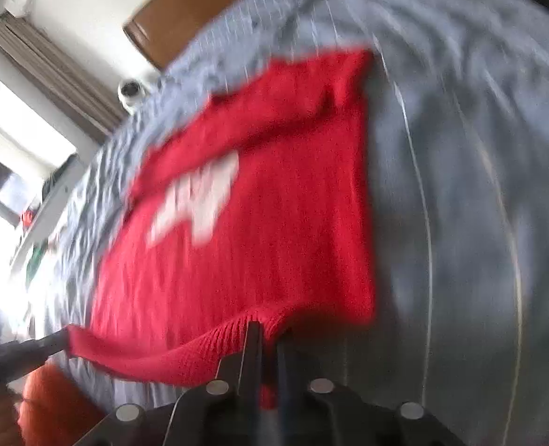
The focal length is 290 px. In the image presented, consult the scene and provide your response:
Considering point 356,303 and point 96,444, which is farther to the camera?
point 356,303

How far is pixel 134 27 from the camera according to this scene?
153.6cm

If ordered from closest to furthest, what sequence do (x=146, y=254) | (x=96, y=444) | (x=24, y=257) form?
(x=96, y=444)
(x=146, y=254)
(x=24, y=257)

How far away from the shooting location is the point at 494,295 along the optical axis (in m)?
0.104

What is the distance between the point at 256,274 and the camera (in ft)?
0.629

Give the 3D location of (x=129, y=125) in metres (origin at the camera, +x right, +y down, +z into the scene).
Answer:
(-0.593, -0.420, 1.051)

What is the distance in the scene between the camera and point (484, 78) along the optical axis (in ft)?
0.583

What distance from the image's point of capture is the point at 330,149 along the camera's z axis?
23.2 centimetres

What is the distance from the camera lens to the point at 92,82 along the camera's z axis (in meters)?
1.963

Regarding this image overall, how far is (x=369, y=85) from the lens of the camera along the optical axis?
0.857 feet

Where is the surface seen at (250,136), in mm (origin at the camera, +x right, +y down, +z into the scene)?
(-26, -97, 313)

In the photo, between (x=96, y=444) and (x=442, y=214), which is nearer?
(x=96, y=444)

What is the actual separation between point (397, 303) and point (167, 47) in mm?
2161

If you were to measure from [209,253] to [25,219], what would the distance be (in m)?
2.686

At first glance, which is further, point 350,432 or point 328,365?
point 328,365

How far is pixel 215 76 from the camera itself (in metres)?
0.680

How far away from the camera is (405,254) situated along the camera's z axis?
0.142m

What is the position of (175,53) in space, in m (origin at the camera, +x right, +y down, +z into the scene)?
(-0.679, -1.216, 1.699)

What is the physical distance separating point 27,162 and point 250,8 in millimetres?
2423

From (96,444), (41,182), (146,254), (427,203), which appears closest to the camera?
(96,444)

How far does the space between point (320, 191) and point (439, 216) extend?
91 millimetres

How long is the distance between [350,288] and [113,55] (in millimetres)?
2578

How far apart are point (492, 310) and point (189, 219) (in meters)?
0.266
